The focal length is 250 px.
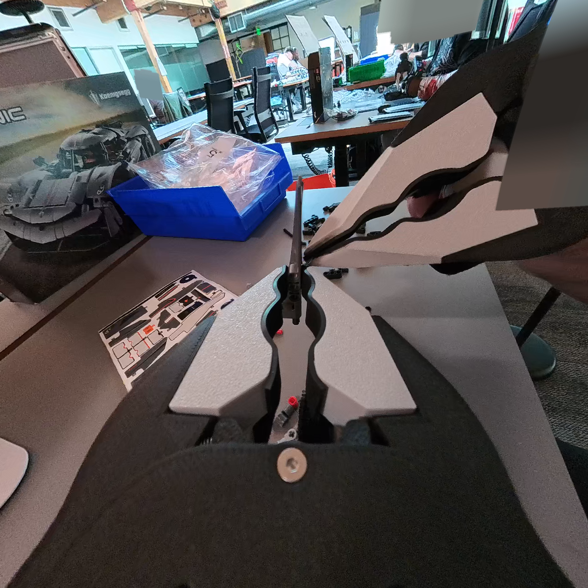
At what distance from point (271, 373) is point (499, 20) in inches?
70.20

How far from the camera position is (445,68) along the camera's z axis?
130.5 centimetres

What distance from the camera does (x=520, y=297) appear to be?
1129 millimetres

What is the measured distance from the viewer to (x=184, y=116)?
4.585 metres

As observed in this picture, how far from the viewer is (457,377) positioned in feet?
0.661

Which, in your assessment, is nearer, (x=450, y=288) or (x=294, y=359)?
(x=294, y=359)

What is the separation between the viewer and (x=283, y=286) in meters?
0.124

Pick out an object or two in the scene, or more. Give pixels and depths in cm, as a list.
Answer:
- grey worktop (430, 318): 24.8 cm
- set box (63, 165): 41.3 cm
- dark grey panel (295, 254): 12.7 cm
- blue bin (191, 210): 41.8 cm
- sticker sheet (162, 321): 31.2 cm

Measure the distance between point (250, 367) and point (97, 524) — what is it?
0.042 m

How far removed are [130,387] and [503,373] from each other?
336 mm

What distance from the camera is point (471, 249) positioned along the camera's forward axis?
0.365ft

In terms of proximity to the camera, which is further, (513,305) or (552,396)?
(513,305)

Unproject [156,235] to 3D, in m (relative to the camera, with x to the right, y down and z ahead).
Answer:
(-0.289, -0.123, 0.521)

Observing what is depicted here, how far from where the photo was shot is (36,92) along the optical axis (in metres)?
0.372

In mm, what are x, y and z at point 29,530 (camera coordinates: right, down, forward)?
(-192, 172, 179)

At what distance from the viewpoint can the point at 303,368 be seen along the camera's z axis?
23.3 cm

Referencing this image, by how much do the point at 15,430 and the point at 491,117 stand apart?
1.437 feet

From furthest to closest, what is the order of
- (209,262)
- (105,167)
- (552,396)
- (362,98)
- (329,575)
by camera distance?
1. (362,98)
2. (552,396)
3. (105,167)
4. (209,262)
5. (329,575)
